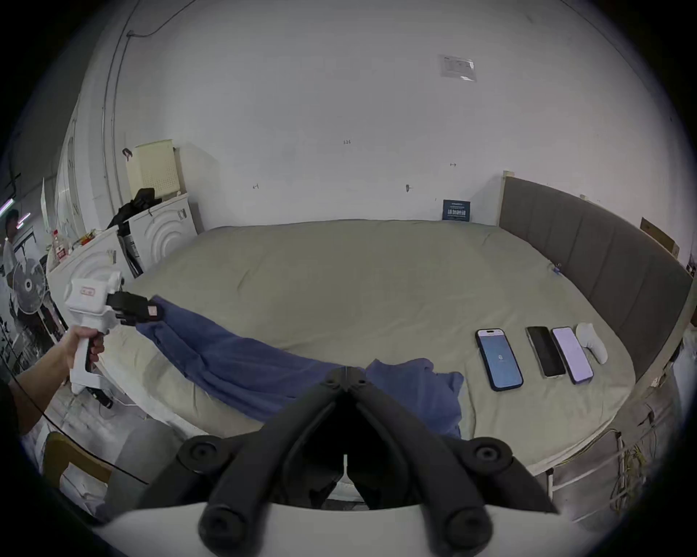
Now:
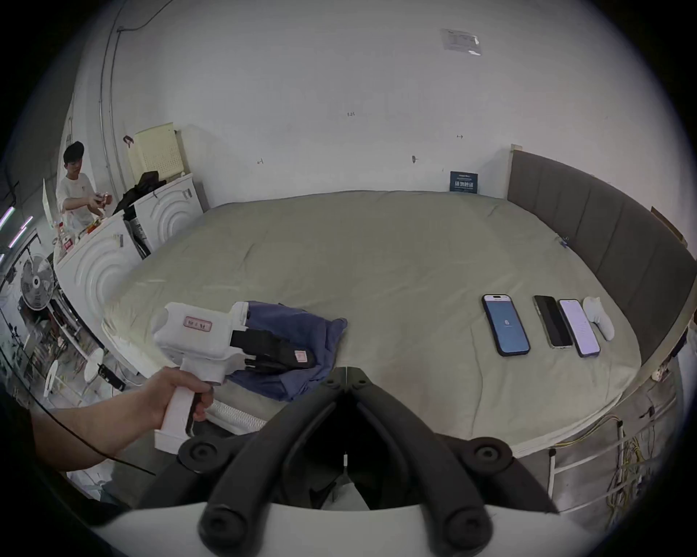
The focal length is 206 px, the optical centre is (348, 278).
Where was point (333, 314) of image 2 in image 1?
[330, 353]
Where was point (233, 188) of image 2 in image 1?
[228, 211]
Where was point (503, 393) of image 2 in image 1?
[497, 427]
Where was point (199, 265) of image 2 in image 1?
[192, 292]
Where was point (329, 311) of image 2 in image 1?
[326, 350]
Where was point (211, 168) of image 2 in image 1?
[207, 189]
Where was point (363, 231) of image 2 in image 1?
[358, 264]
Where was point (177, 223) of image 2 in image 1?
[171, 243]
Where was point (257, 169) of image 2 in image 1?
[252, 193]
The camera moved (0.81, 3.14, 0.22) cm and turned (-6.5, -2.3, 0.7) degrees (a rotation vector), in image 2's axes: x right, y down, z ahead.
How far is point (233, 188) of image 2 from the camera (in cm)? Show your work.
Match in image 1: (228, 211)
Lens distortion: too large to triangulate
Depth ≈ 130.0 cm
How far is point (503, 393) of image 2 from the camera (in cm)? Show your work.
Match in image 1: (497, 427)
Lens distortion: too large to triangulate
Depth ≈ 22.9 cm
